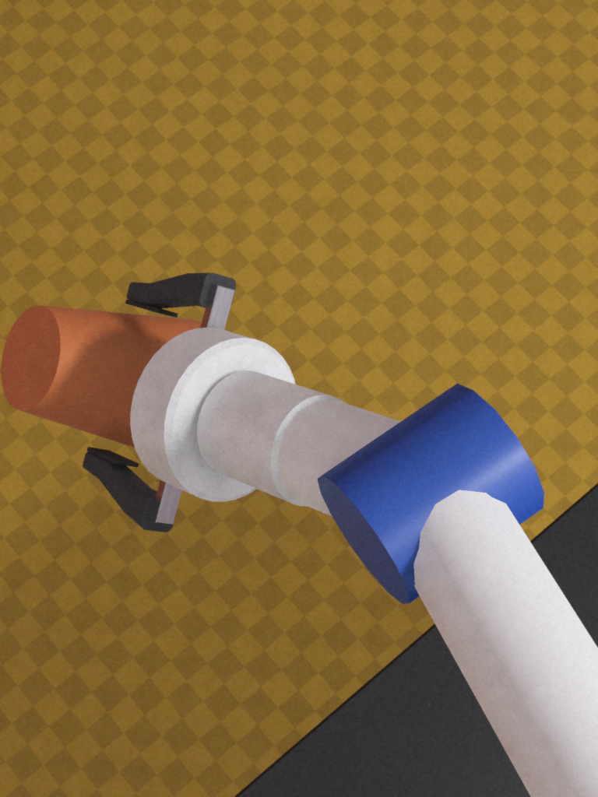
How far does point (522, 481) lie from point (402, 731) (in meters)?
0.421

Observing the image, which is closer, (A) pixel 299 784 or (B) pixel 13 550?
(A) pixel 299 784

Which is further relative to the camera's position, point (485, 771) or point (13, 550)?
point (13, 550)

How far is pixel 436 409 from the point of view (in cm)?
57.2

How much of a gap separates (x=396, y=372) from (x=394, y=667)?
3.615 feet

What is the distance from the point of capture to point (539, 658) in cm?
50.2

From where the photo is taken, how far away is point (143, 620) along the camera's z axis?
6.241 feet

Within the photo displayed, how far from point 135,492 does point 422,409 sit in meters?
0.196

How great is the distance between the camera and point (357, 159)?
7.057 ft

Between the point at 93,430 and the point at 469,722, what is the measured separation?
1.154ft

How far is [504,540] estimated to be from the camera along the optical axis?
537 millimetres

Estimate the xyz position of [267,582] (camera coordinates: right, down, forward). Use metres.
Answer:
(-0.043, 0.251, 1.920)

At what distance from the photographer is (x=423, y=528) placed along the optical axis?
54.8 cm

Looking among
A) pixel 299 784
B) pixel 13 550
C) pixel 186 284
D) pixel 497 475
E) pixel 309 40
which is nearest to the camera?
pixel 497 475

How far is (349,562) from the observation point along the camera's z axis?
1.929 meters

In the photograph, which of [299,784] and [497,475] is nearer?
[497,475]

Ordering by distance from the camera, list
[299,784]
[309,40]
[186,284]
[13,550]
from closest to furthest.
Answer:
[186,284] → [299,784] → [13,550] → [309,40]

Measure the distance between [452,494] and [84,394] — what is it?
0.809 ft

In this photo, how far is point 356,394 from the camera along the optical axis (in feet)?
6.613

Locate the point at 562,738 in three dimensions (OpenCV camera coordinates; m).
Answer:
(0.091, 0.117, 0.484)

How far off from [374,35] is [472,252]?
40.7 centimetres

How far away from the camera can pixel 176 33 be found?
7.328 feet

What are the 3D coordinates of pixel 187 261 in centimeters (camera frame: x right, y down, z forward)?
(-16.6, -20.3, 209.2)
